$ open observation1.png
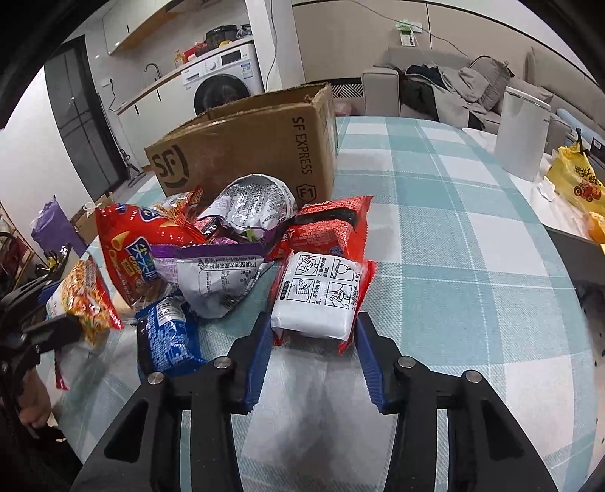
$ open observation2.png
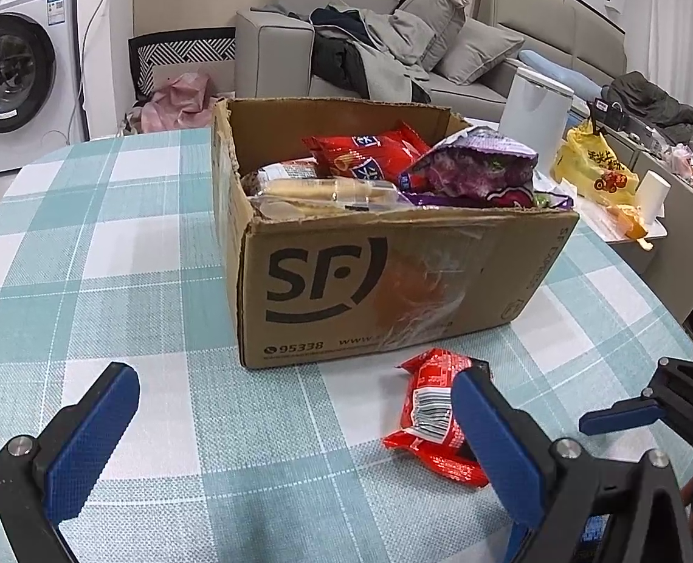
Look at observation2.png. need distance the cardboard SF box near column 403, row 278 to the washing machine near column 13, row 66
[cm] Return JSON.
{"answer_cm": 155.1}
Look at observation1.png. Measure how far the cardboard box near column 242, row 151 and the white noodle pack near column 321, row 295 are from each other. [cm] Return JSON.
{"answer_cm": 13.7}
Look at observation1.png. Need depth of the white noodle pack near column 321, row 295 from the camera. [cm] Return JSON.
{"answer_cm": 11.8}
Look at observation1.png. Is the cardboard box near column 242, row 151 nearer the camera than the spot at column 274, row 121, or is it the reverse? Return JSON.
{"answer": "spot at column 274, row 121"}
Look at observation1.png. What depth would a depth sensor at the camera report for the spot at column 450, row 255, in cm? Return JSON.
{"answer_cm": 15.5}
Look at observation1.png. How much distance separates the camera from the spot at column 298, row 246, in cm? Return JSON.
{"answer_cm": 15.2}
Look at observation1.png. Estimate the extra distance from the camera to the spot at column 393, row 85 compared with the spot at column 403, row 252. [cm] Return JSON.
{"answer_cm": 67.8}
